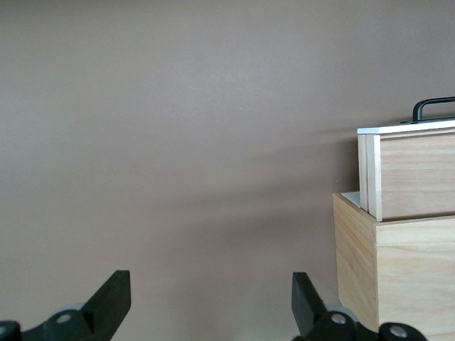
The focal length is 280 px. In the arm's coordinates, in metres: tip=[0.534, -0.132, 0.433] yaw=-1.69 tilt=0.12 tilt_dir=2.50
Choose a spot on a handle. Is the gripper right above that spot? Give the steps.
Handle: pixel (417, 110)
Where the gripper would land: (237, 161)
Offset right in the image ≈ 0.295 m
Offset up in the image ≈ 0.100 m
Image right, in the arm's axes = (cos(yaw), sin(yaw)) = (cos(-1.69), sin(-1.69)) = (-0.119, -0.993)
Image up, in the arm's axes = (-sin(yaw), cos(yaw)) = (0.993, -0.119)
Move = offset right × image right + offset up × image up = 0.295 × (-0.119, -0.993) + 0.100 × (0.993, -0.119) = (0.064, -0.305) m
Goal = tip + move = (0.534, -0.132) + (0.064, -0.305) = (0.598, -0.437) m
Distance to move = √(0.064² + (-0.305)²) = 0.312 m
Lined up (within 0.02 m)? 0.312 ≥ 0.02, so no
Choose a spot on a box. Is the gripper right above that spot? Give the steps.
Box: pixel (407, 160)
Where the gripper would land: (237, 161)
Offset right in the image ≈ 0.283 m
Offset up in the image ≈ 0.021 m
Image right, in the arm's axes = (cos(yaw), sin(yaw)) = (cos(-1.69), sin(-1.69)) = (-0.119, -0.993)
Image up, in the arm's axes = (-sin(yaw), cos(yaw)) = (0.993, -0.119)
Move = offset right × image right + offset up × image up = 0.283 × (-0.119, -0.993) + 0.021 × (0.993, -0.119) = (-0.013, -0.284) m
Goal = tip + move = (0.534, -0.132) + (-0.013, -0.284) = (0.521, -0.416) m
Distance to move = √((-0.013)² + (-0.284)²) = 0.284 m
Lined up (within 0.02 m)? 0.284 ≥ 0.02, so no
